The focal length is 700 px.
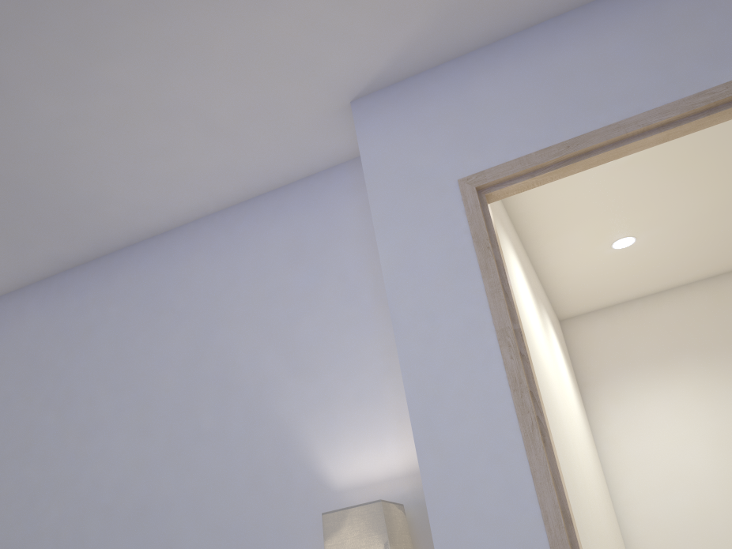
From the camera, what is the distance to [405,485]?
2.17m

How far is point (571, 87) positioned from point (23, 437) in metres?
2.49

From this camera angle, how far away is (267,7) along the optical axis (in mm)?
2030

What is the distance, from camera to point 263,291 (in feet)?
8.74

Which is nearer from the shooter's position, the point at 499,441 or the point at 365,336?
the point at 499,441

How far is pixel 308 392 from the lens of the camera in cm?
243

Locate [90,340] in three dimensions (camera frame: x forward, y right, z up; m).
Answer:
(2.92, -1.15, -0.27)

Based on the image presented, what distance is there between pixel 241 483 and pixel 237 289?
2.42 ft

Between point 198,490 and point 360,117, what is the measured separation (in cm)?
142

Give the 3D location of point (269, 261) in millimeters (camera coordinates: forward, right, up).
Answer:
(2704, -369, 51)

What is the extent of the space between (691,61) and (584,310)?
2780mm

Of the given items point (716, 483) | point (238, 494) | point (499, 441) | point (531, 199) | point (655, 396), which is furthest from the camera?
point (655, 396)

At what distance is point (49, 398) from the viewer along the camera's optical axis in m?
2.89

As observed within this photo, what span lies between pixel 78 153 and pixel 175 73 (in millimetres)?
523

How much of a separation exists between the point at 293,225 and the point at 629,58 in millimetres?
1311

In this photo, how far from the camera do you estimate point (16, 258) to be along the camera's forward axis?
9.77 feet

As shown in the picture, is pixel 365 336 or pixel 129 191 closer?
pixel 365 336

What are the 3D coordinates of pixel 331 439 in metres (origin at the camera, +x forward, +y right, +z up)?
(2.33, -0.12, -0.56)

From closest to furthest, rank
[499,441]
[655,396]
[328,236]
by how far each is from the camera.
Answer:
1. [499,441]
2. [328,236]
3. [655,396]

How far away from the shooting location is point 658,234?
3748 millimetres

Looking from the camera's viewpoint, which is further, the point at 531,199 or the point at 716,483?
the point at 716,483

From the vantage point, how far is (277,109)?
241cm

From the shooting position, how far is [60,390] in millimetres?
2885
